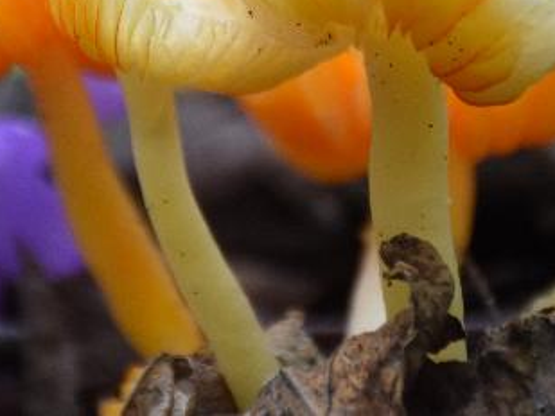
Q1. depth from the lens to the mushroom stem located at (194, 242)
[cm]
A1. roughly 18.8 cm

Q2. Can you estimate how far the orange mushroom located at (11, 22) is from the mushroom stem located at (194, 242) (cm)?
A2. roughly 2.4 cm

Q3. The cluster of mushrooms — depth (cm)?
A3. roughly 17.4 cm

